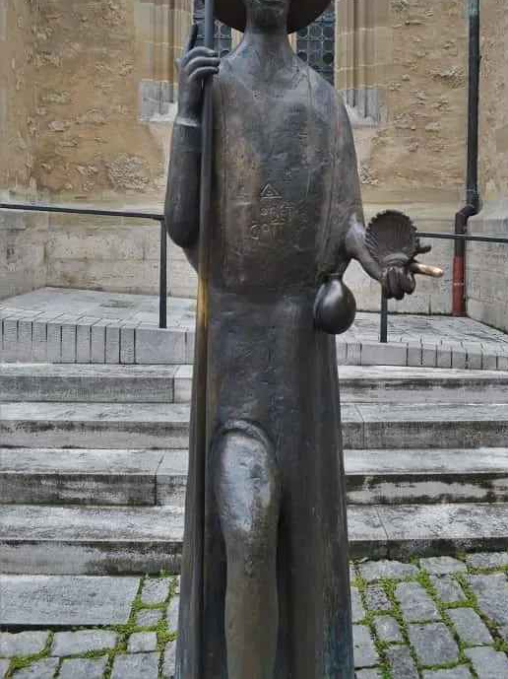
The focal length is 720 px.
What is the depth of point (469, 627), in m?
2.832
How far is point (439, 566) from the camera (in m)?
3.307
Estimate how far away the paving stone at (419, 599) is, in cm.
300.8
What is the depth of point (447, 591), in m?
3.096
